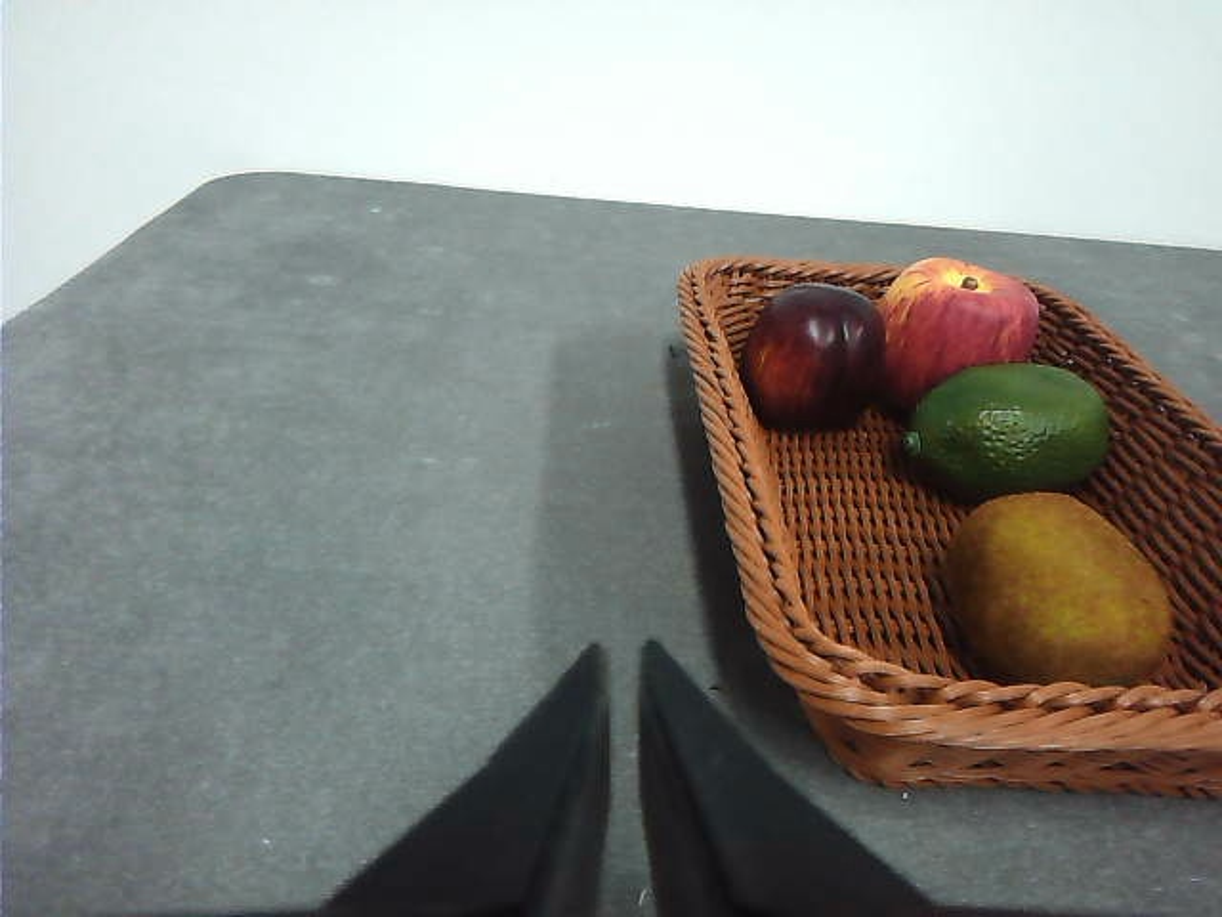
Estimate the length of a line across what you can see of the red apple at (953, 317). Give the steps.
Real size ≈ 6.6 cm
Edges: (885, 345), (1028, 288)
Apparent size = sqrt((1028 - 885)^2 + (345 - 288)^2) = 154 px
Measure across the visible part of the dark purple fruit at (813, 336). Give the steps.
Real size ≈ 6.3 cm
Edges: (813, 285), (813, 428)
Apparent size = 428 - 285 = 143 px
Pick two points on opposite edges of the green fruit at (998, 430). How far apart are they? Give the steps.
Real size ≈ 7.8 cm
Edges: (902, 445), (1108, 414)
Apparent size = sqrt((1108 - 902)^2 + (445 - 414)^2) = 208 px
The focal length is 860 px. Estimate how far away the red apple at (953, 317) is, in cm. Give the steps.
Depth = focal length * real size / apparent size = 860 * 6.6 / 154 = 36.9 cm
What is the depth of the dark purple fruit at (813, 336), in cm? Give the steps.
Depth = focal length * real size / apparent size = 860 * 6.3 / 143 = 37.9 cm
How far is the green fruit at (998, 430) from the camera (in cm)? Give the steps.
Depth = focal length * real size / apparent size = 860 * 7.8 / 208 = 32.2 cm
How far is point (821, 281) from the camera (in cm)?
43.0
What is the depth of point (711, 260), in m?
0.428
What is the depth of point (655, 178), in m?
0.696
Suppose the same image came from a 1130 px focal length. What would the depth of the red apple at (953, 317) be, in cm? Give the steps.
Depth = focal length * real size / apparent size = 1130 * 6.6 / 154 = 48.4 cm
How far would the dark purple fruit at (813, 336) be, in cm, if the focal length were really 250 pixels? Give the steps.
Depth = focal length * real size / apparent size = 250 * 6.3 / 143 = 11.0 cm
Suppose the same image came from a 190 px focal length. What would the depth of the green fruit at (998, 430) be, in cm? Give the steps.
Depth = focal length * real size / apparent size = 190 * 7.8 / 208 = 7.1 cm
